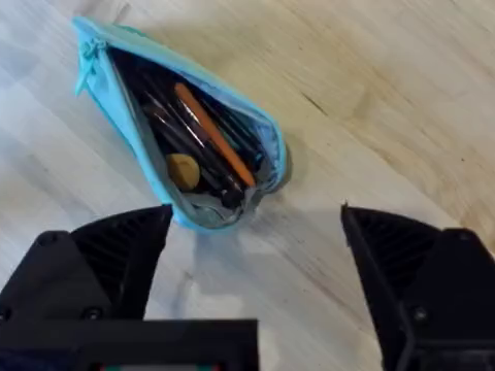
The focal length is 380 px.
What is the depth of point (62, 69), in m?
0.39
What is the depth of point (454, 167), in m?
0.37
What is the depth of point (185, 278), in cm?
37.1
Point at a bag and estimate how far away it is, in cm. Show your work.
Pixel: (264, 139)
Opposite edges: (105, 23), (256, 207)
Size in the image = √((256 - 105)² + (207 - 23)²) = 238 px
True size ≈ 20.9 cm
Depth = focal length × true size / size in the image = 380 × 20.9 / 238 = 33.4 cm
